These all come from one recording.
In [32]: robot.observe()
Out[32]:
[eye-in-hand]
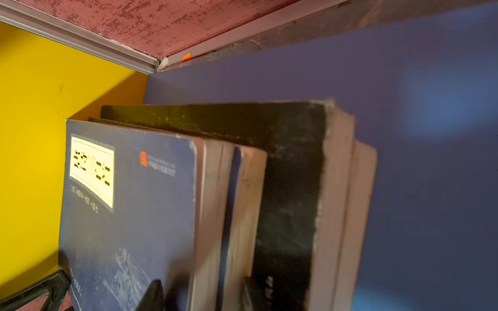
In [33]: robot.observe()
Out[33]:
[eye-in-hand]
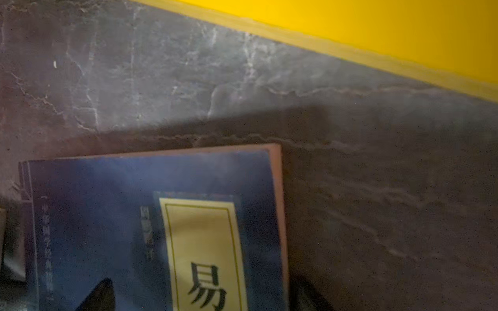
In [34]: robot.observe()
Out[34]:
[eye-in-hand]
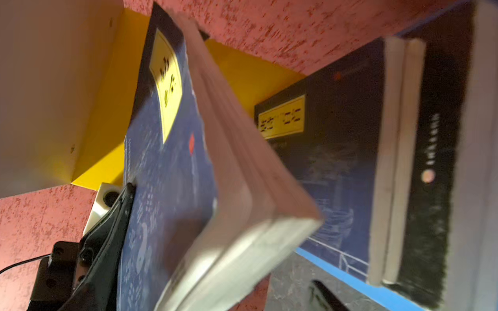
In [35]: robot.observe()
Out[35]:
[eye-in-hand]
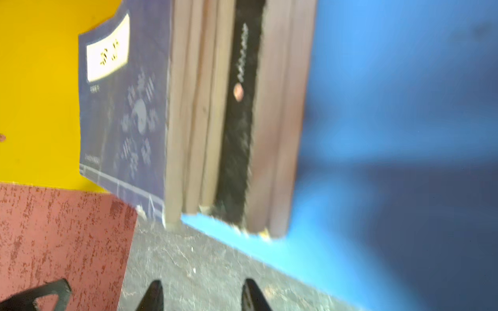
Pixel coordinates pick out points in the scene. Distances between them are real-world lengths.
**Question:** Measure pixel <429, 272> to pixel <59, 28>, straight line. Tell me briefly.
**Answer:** Approximately 306mm.

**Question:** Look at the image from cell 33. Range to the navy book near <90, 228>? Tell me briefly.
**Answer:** About 102mm.

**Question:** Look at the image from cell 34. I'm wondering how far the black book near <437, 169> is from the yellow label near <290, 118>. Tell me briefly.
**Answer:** Estimated: 127mm.

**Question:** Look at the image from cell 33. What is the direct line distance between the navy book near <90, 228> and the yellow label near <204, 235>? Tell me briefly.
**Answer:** Close to 54mm.

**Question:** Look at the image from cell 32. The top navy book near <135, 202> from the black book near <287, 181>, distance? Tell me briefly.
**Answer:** That's roughly 65mm.

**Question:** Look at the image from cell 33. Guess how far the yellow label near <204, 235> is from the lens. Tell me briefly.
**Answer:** About 88mm.

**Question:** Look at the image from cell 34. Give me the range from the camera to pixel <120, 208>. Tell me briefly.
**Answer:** Roughly 161mm.

